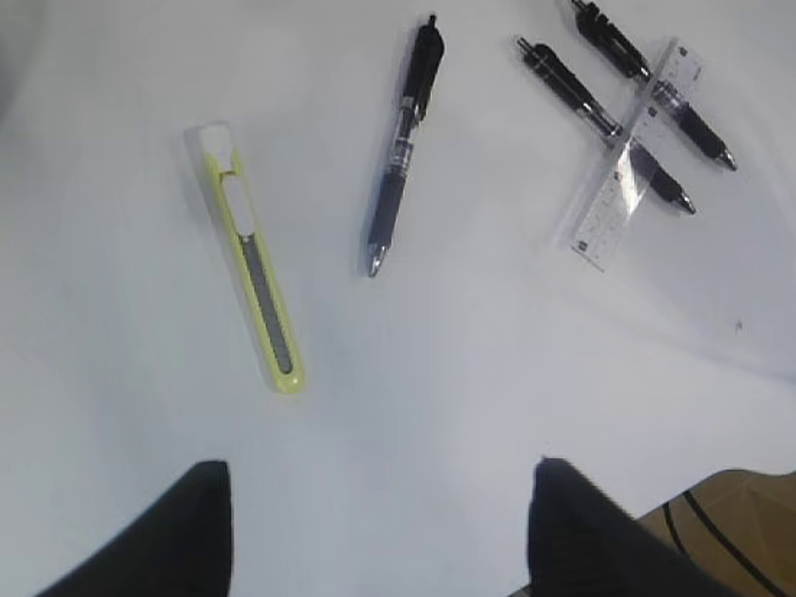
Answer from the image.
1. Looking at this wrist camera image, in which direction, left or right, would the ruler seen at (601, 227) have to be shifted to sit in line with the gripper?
left
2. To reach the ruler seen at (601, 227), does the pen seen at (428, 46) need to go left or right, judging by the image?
right
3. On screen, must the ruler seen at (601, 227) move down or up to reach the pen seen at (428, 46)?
up
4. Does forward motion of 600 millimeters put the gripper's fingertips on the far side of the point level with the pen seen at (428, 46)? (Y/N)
Y.
